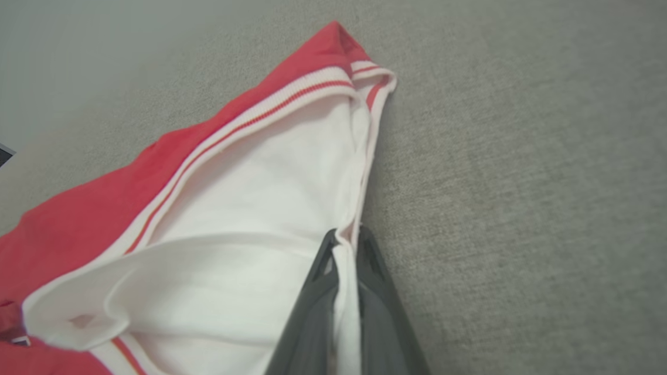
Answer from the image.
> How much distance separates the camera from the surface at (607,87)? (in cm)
8.3 cm
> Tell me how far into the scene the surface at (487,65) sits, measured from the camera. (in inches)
4.2 in
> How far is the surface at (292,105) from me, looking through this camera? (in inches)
4.0 in
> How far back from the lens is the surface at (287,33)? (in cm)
18.5 cm
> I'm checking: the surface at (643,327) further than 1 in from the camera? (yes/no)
yes
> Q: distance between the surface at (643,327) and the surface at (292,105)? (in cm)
10.9 cm
